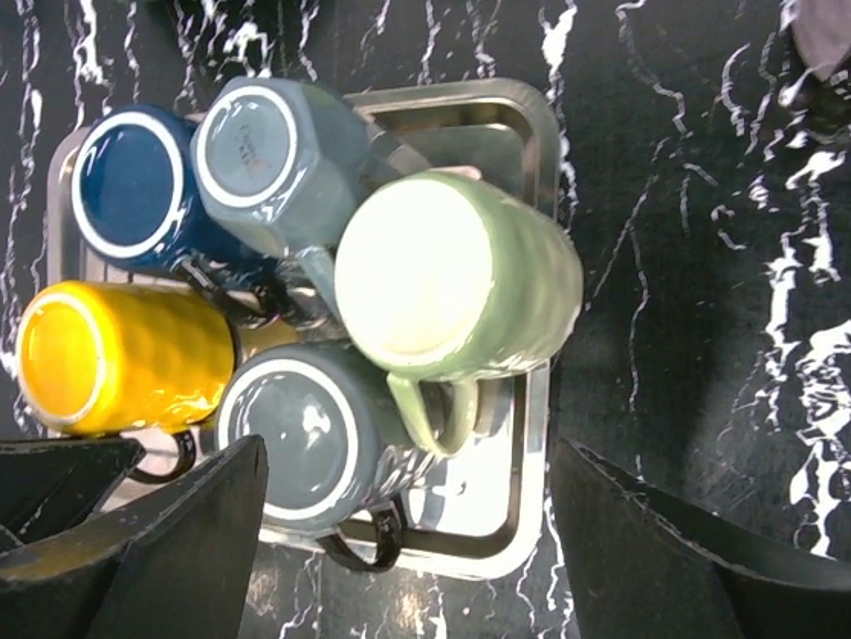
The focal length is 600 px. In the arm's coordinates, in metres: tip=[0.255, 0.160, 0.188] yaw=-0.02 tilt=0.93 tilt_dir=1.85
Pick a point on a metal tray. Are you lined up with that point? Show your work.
Metal tray: pixel (477, 509)
Where the gripper would land, going straight down: (534, 408)
Offset right in the image ≈ -0.033 m
Offset up in the image ≈ -0.056 m
Image right, in the arm's axes = (cos(yaw), sin(yaw)) = (cos(-0.02), sin(-0.02)) = (1.000, -0.020)
Image up, in the arm's axes = (-sin(yaw), cos(yaw)) = (0.020, 1.000)
Move = offset right × image right + offset up × image up = -0.033 × (1.000, -0.020) + (-0.056) × (0.020, 1.000) = (-0.034, -0.055) m
Goal = tip + move = (0.255, 0.160) + (-0.034, -0.055) = (0.221, 0.105) m
Length of the move = √((-0.034)² + (-0.055)²) = 0.065 m
Lined up (within 0.02 m)? 0.065 ≥ 0.02, so no
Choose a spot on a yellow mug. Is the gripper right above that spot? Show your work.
Yellow mug: pixel (118, 358)
Where the gripper would land, going straight down: (534, 408)
Offset right in the image ≈ -0.188 m
Offset up in the image ≈ 0.028 m
Image right, in the arm's axes = (cos(yaw), sin(yaw)) = (cos(-0.02), sin(-0.02)) = (1.000, -0.020)
Image up, in the arm's axes = (-sin(yaw), cos(yaw)) = (0.020, 1.000)
Move = offset right × image right + offset up × image up = -0.188 × (1.000, -0.020) + 0.028 × (0.020, 1.000) = (-0.187, 0.032) m
Goal = tip + move = (0.255, 0.160) + (-0.187, 0.032) = (0.068, 0.192) m
Length of the move = √((-0.187)² + 0.032²) = 0.190 m
Lined up (within 0.02 m)? 0.190 ≥ 0.02, so no
